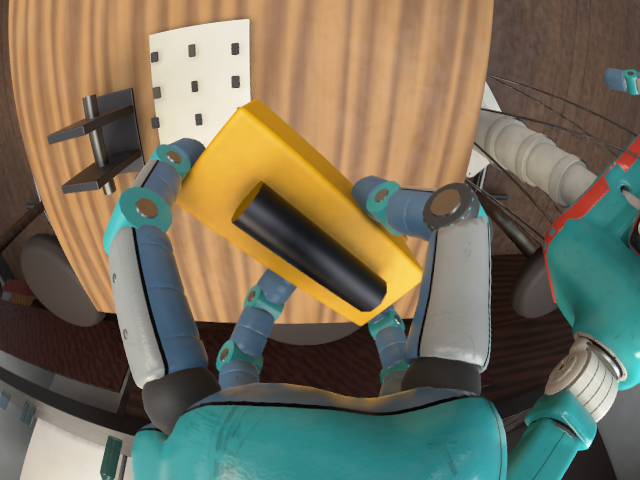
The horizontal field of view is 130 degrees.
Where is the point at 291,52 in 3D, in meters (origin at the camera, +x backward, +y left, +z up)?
(-0.297, 0.035, 0.233)

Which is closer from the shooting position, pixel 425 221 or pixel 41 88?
pixel 425 221

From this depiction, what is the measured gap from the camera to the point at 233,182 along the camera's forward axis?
3.36 inches

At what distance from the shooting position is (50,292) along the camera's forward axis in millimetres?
611

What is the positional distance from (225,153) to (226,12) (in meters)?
0.322

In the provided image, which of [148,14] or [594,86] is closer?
[148,14]

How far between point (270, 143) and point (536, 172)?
0.712m

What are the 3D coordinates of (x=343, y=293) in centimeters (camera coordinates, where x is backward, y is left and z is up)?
(-9.7, -0.8, -1.9)

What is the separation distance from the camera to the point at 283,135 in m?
0.088

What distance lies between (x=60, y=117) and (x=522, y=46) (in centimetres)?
168.4

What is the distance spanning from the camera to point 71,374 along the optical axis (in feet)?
2.583

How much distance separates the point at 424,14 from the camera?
0.267 metres

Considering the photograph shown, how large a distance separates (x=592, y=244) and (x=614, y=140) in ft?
6.608

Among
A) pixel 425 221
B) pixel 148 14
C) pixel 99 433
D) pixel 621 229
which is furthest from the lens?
pixel 99 433

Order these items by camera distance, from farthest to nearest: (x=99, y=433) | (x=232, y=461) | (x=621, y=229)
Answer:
(x=99, y=433)
(x=621, y=229)
(x=232, y=461)

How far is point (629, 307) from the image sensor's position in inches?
7.57

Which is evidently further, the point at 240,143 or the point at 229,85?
the point at 229,85

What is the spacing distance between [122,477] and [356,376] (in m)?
1.564

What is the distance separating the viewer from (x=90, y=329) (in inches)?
39.36

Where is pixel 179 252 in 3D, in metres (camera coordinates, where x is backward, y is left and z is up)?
(-0.462, 0.251, -0.022)

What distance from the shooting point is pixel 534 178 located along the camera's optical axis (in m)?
0.546

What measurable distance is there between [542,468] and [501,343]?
110.9 cm

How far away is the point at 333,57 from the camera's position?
0.303 metres
